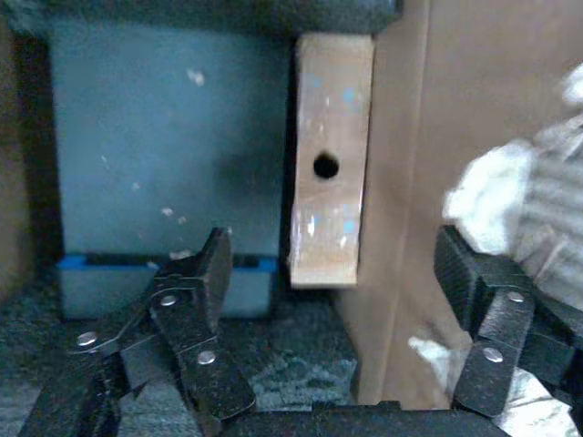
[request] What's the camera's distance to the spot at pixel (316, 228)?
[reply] 26.4 cm
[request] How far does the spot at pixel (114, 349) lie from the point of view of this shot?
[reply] 9.4 cm
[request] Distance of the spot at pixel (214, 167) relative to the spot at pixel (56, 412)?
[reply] 19.6 cm
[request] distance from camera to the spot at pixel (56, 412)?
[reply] 7.6 cm
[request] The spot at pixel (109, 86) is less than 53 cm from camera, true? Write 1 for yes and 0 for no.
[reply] 1
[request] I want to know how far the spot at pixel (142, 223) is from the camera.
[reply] 26.4 cm
